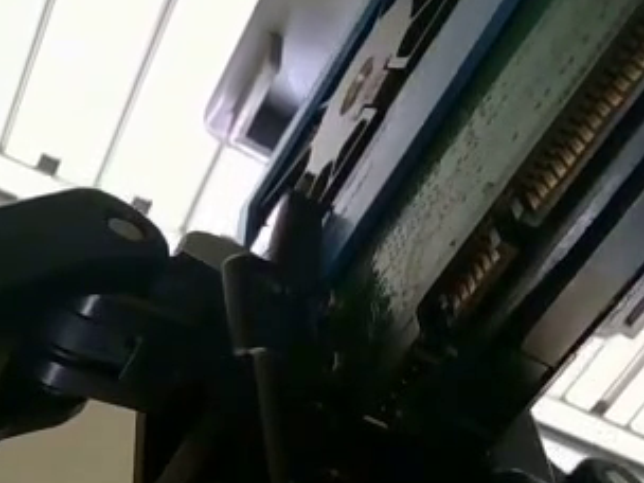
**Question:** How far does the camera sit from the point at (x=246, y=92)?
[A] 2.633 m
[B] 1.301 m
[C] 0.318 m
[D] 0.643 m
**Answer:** [C]

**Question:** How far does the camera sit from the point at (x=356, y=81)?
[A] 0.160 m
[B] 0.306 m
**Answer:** [A]

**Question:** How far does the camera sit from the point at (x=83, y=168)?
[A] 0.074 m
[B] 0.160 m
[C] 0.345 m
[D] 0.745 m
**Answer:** [C]

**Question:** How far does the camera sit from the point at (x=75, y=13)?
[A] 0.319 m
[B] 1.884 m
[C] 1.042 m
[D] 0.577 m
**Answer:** [A]

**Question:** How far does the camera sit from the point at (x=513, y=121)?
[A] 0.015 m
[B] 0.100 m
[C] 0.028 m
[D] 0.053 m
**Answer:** [B]

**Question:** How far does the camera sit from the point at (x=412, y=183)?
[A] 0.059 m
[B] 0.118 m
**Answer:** [B]

